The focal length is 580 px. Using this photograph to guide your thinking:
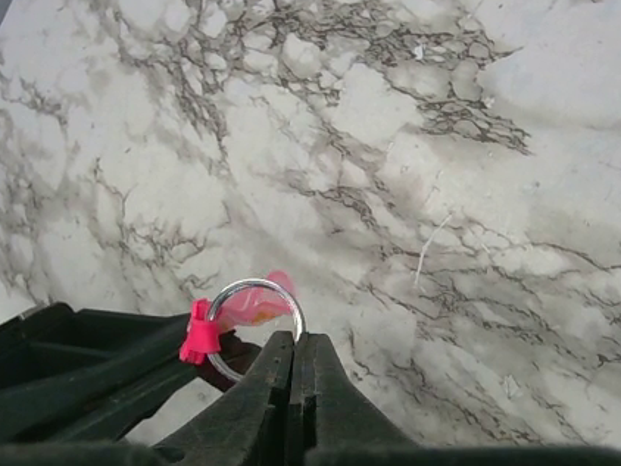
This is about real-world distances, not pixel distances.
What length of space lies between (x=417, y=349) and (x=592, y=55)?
0.170m

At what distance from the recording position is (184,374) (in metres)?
0.187

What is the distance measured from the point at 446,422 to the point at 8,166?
46.8 cm

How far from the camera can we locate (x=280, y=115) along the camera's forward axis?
38.4 cm

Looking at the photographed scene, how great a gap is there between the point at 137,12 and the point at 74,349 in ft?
1.190

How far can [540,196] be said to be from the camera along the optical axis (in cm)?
28.3

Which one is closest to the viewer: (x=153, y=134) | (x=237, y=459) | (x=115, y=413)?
(x=237, y=459)

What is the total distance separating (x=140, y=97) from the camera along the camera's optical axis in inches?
18.30

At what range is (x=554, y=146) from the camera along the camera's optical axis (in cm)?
28.4

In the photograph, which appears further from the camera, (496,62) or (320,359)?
(496,62)

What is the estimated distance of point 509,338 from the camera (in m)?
0.276

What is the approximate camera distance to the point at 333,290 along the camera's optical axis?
335mm

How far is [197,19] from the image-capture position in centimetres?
44.6

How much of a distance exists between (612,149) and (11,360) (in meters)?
0.272

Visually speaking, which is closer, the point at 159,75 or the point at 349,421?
the point at 349,421

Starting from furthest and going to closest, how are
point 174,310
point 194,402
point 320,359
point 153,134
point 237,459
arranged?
point 153,134, point 174,310, point 194,402, point 320,359, point 237,459

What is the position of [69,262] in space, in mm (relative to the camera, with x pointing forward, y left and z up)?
(472, 195, -24)

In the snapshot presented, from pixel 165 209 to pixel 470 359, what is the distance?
0.245 m

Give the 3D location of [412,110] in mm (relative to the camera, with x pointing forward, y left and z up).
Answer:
(331, -58, 68)

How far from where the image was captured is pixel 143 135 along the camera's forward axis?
453 mm

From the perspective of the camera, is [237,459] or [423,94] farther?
[423,94]

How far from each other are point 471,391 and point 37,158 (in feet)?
1.417

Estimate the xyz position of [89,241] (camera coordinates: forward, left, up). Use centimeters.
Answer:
(46.4, 17.6, -0.8)
